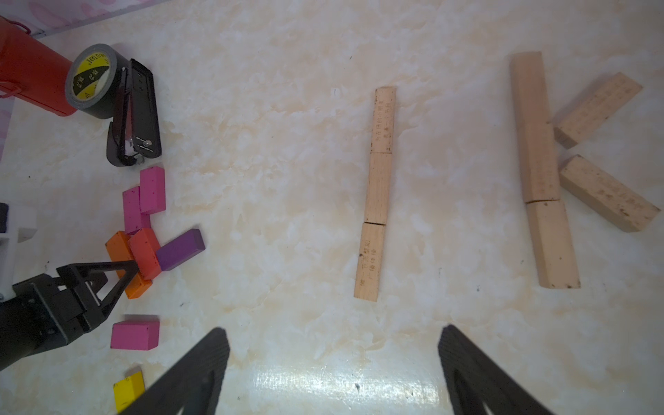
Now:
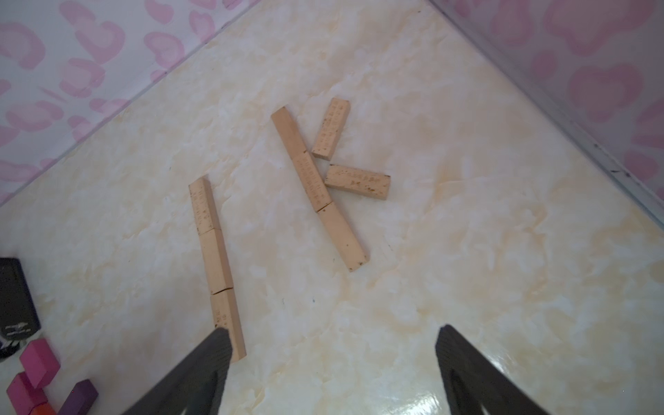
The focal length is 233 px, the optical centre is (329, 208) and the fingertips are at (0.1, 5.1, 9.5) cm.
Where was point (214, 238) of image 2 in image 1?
[388, 165]
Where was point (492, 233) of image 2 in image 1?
out of view
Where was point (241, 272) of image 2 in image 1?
[401, 215]
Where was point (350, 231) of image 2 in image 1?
[569, 245]
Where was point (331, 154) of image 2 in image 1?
[579, 142]
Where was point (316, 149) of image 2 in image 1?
[565, 126]
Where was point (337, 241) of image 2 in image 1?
[543, 246]
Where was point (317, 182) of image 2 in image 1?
[551, 167]
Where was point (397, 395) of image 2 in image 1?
out of view
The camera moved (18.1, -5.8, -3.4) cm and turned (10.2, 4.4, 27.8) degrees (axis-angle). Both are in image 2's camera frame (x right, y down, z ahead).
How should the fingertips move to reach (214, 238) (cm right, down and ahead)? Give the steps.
Match in image 1: (388, 165)
Lens distortion: small
Corrected for the turn = (388, 165) rotated by (-10.2, -4.4, -27.8) degrees = (353, 188)
Parallax in x = 353 - 214 = 139 px
Pixels from centre = 353 - 329 = 24 px
Depth = (focal length × move right - pixels from centre × move ahead) / parallax = (233 × 18.1 - 24 × (-3.4)) / 139 = (4217.3 - (-81.6)) / 139 = 4298.9 / 139 = 30.9 cm
Right of the camera ≈ -15.2 cm
Down from the camera ≈ 3.8 cm
Offset = (right, down, depth) - fingertips = (-15.2, 3.8, 30.9) - (0.1, 5.1, 9.5) = (-15.3, -1.3, 21.4) cm
If I closed now, would that point be between the fingertips? no
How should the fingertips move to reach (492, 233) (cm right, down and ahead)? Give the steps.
Match in image 1: out of view, so can't triangulate
Estimated depth ≈ 24.3 cm
Right of the camera = (x - centre x) × depth / focal length = (492 - 329) × 24.3 / 233 = 17.0 cm
Down from the camera = (y - centre y) × depth / focal length = (233 - 208) × 24.3 / 233 = 2.6 cm
Offset = (right, down, depth) - fingertips = (17.0, 2.6, 24.3) - (0.1, 5.1, 9.5) = (16.9, -2.5, 14.8) cm
If I closed now, would that point be between the fingertips? no
